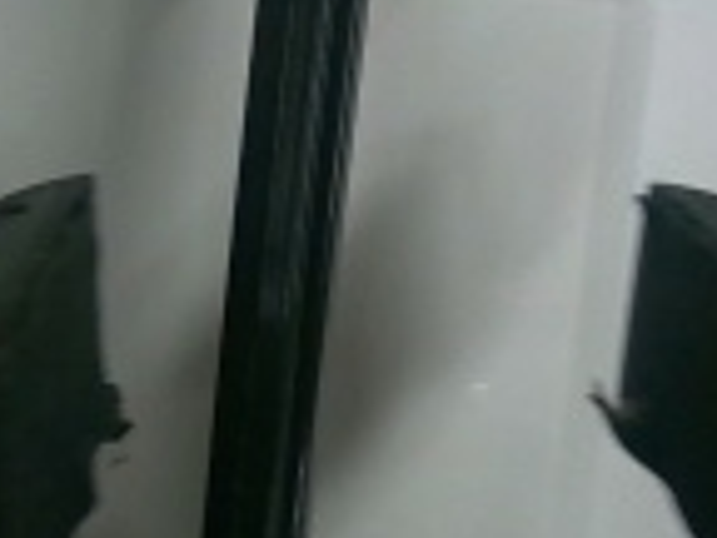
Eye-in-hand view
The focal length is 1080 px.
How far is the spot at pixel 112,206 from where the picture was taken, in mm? 137 millimetres
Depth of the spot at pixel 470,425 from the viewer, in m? 0.148 metres
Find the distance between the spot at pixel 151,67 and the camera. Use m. 0.138 metres
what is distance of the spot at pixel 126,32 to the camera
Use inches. 5.4 inches
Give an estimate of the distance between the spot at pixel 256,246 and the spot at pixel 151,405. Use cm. 5.5 centimetres
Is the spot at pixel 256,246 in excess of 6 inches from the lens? no
